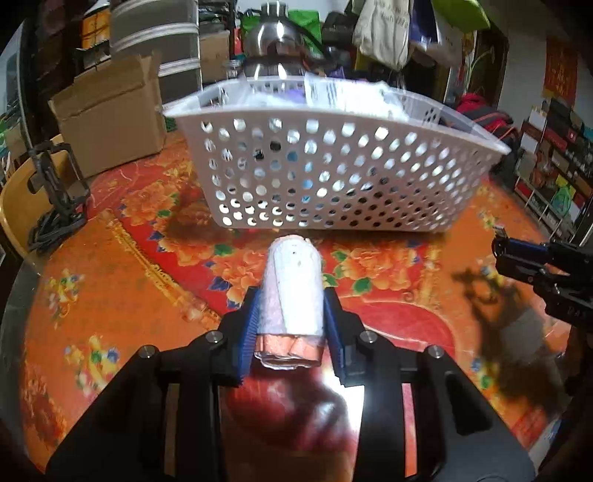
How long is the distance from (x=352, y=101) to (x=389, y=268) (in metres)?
0.170

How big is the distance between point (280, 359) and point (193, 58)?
1.997 ft

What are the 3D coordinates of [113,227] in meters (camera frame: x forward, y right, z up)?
(0.220, -0.219, 0.011)

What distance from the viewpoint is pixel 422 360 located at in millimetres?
64

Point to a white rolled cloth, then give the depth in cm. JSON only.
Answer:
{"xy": [294, 287], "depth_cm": 11.2}

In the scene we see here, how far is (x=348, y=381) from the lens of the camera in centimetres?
6.4

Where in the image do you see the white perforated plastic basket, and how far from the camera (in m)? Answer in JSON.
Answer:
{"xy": [333, 167], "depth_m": 0.149}

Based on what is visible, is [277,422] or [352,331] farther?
[277,422]

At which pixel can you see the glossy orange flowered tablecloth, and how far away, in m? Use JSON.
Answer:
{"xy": [111, 297], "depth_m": 0.156}

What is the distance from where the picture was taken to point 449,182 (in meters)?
0.154

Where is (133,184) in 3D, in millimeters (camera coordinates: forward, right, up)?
(285, -242, 78)

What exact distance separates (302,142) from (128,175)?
1.094ft

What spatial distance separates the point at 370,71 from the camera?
828 millimetres

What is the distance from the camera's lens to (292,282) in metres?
0.114

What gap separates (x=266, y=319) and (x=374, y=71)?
1.133 meters

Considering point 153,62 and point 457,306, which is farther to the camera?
point 153,62

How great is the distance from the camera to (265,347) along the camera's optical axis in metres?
0.094

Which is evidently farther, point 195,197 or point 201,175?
point 195,197

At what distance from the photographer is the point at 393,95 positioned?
0.676ft

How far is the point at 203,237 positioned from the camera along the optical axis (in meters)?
0.213
